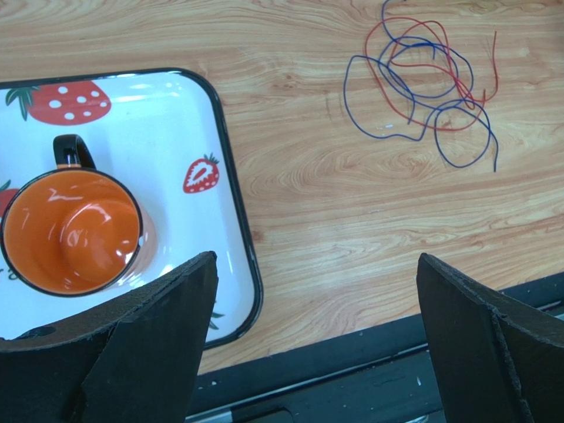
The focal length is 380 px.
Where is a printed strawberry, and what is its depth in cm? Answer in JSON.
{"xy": [67, 103], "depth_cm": 34.8}
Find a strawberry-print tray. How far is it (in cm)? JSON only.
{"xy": [145, 115], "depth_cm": 36.5}
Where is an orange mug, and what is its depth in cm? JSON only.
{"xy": [77, 227], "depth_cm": 32.7}
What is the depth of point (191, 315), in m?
0.118
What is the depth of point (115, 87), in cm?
35.7
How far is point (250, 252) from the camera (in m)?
0.362
